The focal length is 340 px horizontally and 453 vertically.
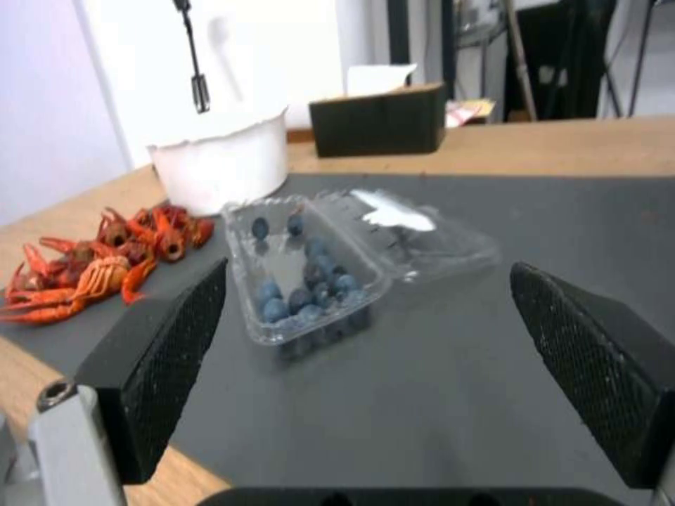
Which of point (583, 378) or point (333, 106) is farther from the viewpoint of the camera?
point (333, 106)

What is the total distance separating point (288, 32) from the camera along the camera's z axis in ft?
2.514

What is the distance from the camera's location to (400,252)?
0.295m

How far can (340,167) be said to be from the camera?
1.935 ft

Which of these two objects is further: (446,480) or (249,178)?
(249,178)

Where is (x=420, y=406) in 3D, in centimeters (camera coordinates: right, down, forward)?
(4.8, 6.6, 20.2)

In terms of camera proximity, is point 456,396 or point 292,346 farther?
point 292,346

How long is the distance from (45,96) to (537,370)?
1.357 metres

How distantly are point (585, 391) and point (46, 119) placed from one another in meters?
1.380

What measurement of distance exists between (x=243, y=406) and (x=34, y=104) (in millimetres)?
1215

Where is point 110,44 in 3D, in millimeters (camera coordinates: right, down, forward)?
(-730, -507, 1077)

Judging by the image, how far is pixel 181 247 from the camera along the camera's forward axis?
0.400 metres

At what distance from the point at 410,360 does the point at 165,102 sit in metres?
1.095

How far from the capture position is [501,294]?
0.873 ft

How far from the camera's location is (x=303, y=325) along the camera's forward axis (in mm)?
229

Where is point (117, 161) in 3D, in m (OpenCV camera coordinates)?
(-0.788, -0.255, 1.206)

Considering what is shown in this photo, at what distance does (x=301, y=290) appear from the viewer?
0.267m

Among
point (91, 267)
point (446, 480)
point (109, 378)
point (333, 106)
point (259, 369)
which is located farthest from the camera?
point (333, 106)

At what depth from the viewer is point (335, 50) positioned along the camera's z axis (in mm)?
734

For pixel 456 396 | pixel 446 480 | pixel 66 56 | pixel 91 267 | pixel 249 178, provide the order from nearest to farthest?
pixel 446 480, pixel 456 396, pixel 91 267, pixel 249 178, pixel 66 56

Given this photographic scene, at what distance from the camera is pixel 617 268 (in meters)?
0.267

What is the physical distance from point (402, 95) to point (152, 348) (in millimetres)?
530

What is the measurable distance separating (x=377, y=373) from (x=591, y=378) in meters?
0.153
